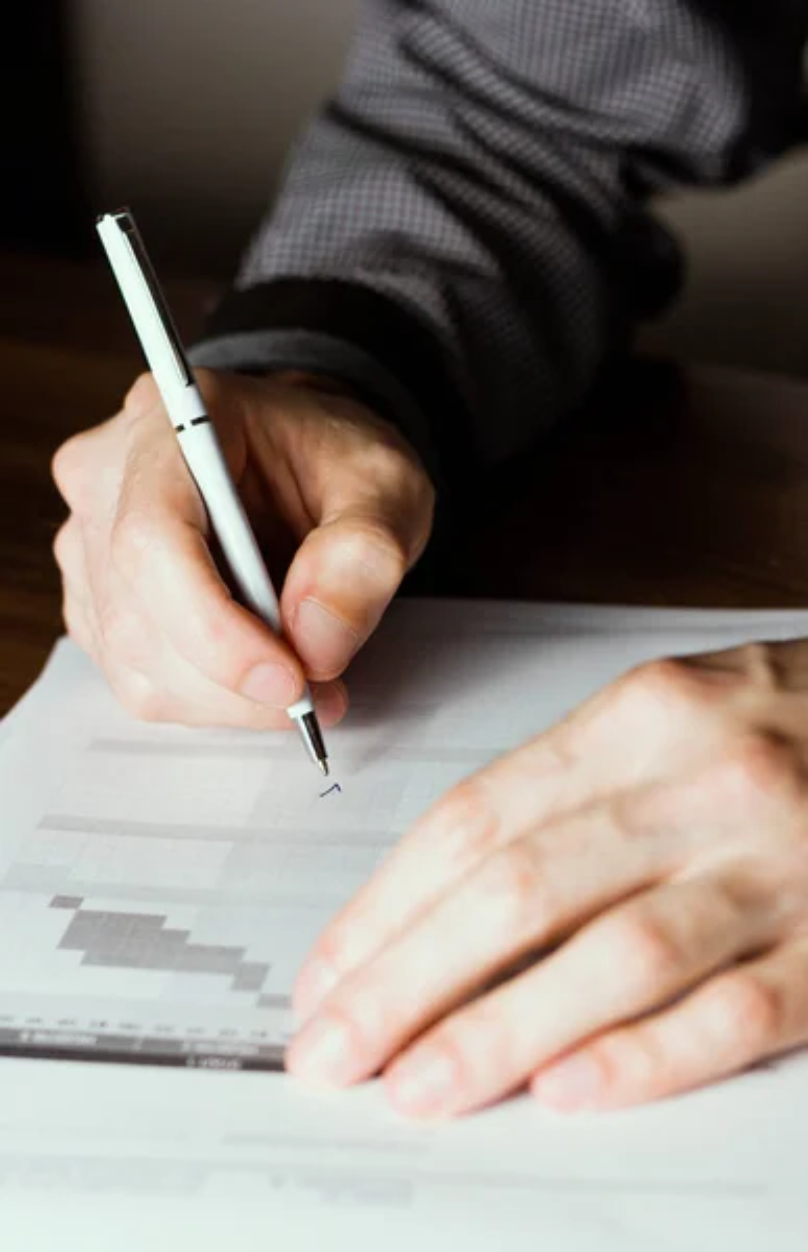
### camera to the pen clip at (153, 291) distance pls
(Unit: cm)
I'd estimate 49.1 cm.

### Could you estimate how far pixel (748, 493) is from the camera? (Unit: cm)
Its depth is about 66.1 cm.

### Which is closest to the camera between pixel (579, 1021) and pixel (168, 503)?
Should be pixel (579, 1021).

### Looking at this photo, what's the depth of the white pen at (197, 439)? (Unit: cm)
50.6 cm or so.

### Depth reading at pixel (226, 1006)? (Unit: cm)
The camera is 45.4 cm from pixel (226, 1006).

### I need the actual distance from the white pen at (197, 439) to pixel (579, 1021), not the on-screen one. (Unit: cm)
Close to 15.6 cm.

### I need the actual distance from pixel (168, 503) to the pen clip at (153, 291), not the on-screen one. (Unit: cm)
About 5.1 cm apart.

